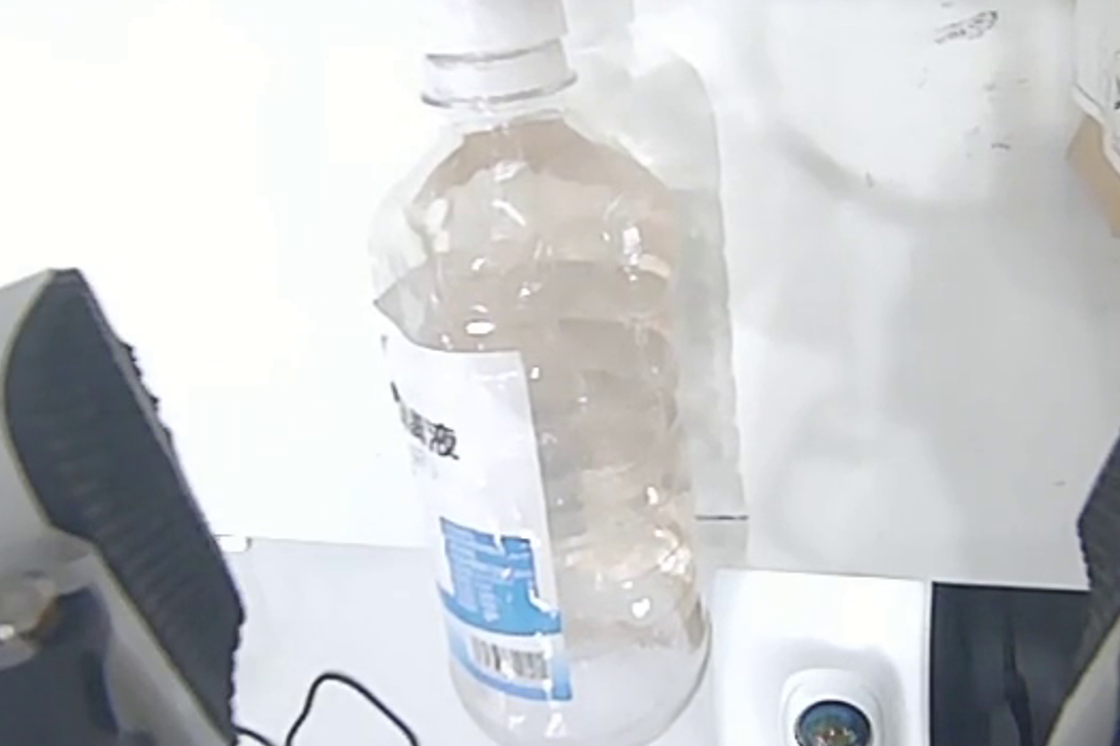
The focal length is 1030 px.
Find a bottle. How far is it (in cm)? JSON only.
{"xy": [529, 249], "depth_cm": 22.0}
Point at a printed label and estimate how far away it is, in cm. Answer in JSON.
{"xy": [462, 405], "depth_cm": 20.5}
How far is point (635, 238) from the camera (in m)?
0.238
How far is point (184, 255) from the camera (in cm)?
28.3
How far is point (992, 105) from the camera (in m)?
0.223
